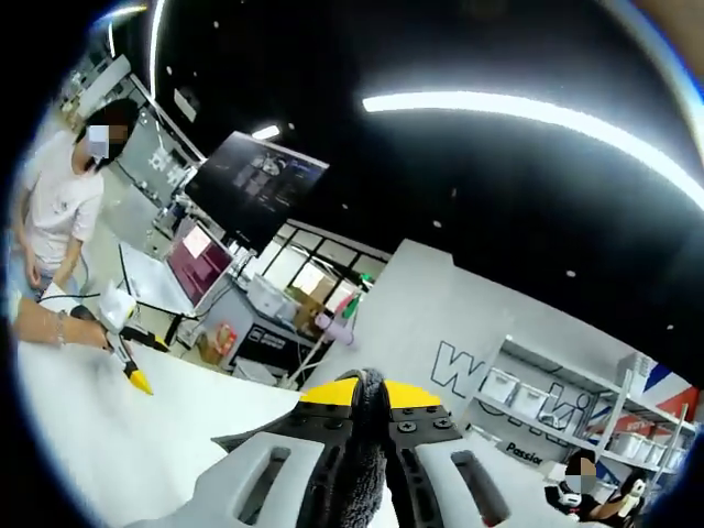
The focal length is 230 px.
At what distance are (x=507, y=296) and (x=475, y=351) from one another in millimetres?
805

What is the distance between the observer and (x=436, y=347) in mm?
2541

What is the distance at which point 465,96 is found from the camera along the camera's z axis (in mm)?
994

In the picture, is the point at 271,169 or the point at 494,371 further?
the point at 494,371

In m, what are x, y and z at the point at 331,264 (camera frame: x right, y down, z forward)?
(-0.681, -0.207, 4.685)

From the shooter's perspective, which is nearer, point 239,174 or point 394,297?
point 239,174

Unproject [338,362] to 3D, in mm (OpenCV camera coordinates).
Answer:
(-333, 1081, 2718)

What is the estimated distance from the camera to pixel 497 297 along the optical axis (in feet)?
8.341

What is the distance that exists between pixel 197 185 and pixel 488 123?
188.2 centimetres

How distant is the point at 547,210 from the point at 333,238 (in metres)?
4.158

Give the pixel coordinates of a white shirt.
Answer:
(61, 198)

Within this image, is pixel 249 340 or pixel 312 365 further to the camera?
pixel 312 365

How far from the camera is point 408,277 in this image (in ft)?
9.858

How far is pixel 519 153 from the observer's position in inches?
51.89

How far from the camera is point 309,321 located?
290.2 cm

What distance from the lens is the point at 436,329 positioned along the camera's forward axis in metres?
2.637

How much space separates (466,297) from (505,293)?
517mm

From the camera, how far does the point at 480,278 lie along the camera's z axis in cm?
274.6
